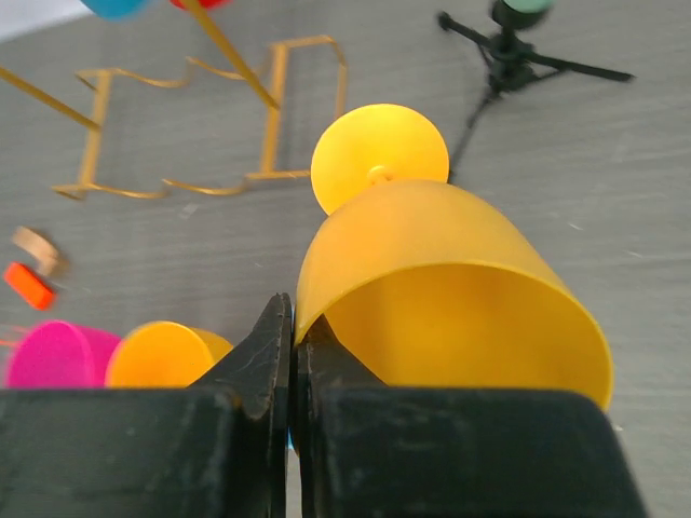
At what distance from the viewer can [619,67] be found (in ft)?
1.46

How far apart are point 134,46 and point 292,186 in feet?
1.08

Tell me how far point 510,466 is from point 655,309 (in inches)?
17.10

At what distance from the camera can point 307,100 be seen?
520 mm

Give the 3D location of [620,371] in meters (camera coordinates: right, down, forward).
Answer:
(0.218, 0.090, 0.390)

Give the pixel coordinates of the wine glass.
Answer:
[449, 291]

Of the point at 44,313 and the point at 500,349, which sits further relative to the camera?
the point at 44,313

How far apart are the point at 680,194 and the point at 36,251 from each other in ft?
2.24

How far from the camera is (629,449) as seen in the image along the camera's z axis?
0.38m

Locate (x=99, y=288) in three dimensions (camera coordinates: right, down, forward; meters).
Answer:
(-0.294, 0.035, 0.533)

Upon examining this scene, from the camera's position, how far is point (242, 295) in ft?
1.59

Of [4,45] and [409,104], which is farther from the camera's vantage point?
[4,45]

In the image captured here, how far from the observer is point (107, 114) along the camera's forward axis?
0.59 m

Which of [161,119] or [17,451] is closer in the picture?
[17,451]

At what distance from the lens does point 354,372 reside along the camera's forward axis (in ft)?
0.29

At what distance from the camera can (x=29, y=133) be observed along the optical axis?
62.5 cm

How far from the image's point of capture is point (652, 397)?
0.38m

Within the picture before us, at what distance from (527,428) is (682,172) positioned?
473 millimetres
